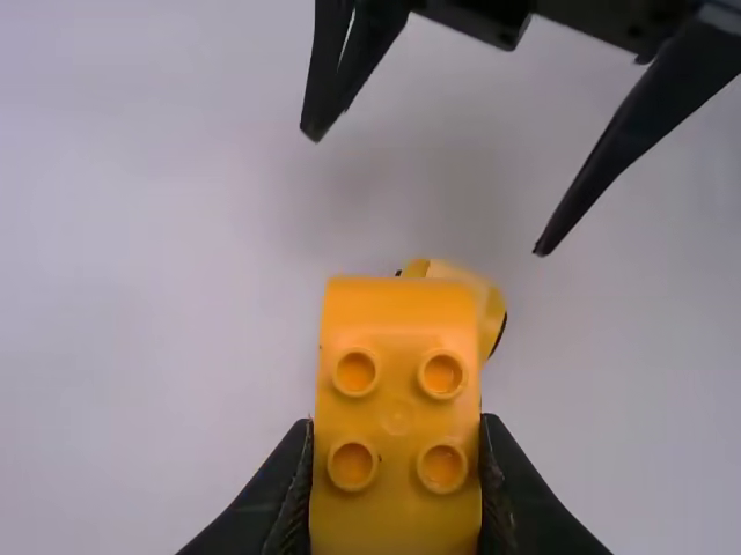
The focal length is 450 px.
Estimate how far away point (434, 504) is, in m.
0.08
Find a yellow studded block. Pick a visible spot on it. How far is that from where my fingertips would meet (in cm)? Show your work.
Where the fingertips would meet: pixel (382, 445), depth ≈ 9.5 cm
Yellow studded block: pixel (397, 488), depth ≈ 8.2 cm
Ahead = object depth - fingertip depth = 8.2 - 9.5 = -1.3 cm
Right of the fingertips ≈ 0.3 cm
Down from the fingertips ≈ 0.3 cm
Straight-line distance = √(ahead² + right² + down²) = √((-1.3)² + 0.3² + 0.3²) = 1.4 cm
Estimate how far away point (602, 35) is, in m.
0.17
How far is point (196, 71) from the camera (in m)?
0.31
